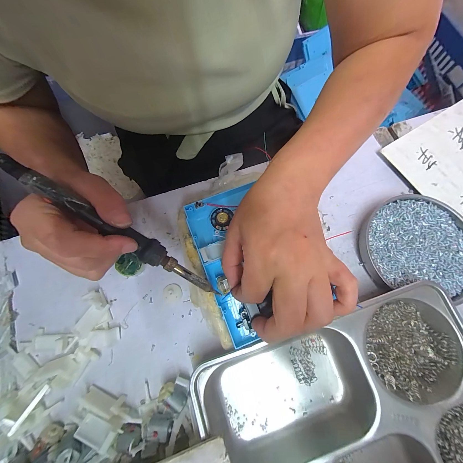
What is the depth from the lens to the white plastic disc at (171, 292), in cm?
24.7
